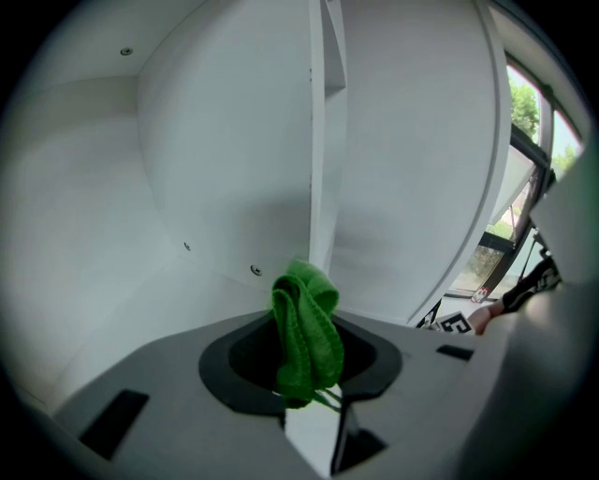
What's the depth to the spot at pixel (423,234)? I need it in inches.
16.1 inches
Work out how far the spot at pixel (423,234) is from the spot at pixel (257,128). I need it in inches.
22.7 inches
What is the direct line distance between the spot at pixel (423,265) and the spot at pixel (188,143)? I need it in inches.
28.7 inches
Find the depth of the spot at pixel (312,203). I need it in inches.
3.5 inches
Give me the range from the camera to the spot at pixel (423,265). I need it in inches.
18.1 inches
